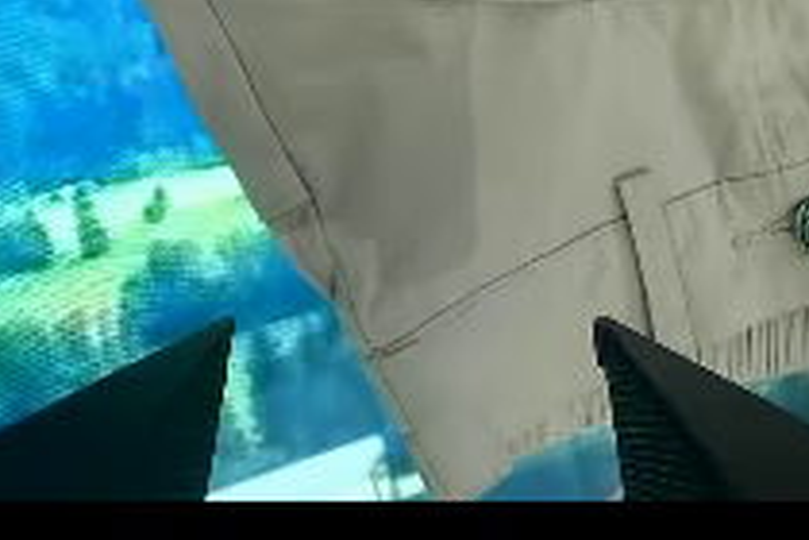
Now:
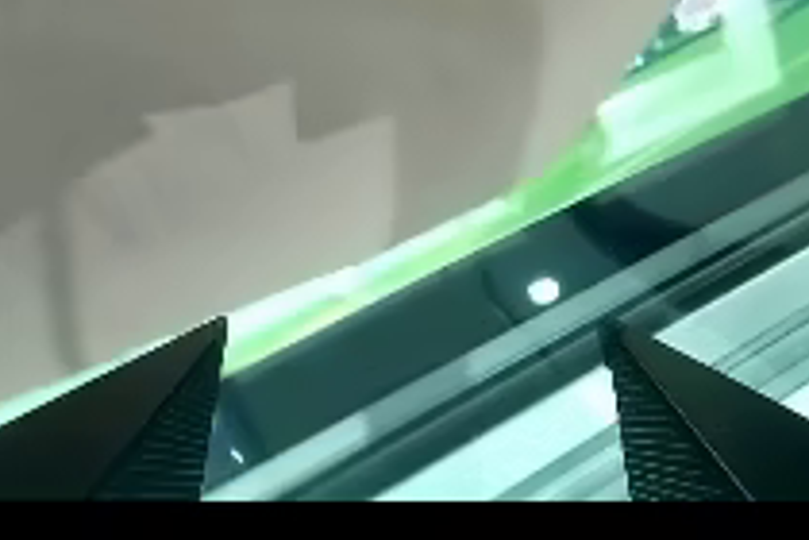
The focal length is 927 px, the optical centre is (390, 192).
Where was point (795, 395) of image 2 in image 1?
out of view
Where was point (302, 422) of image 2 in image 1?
out of view
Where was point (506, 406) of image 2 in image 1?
out of view
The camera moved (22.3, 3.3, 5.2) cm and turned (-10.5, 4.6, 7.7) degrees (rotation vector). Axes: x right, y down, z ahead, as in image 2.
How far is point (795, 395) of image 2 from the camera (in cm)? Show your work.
Same point in image 1: out of view, so can't triangulate
Estimated depth ≈ 37.6 cm
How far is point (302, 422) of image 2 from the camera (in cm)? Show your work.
Same point in image 1: out of view, so can't triangulate
Estimated depth ≈ 29.5 cm
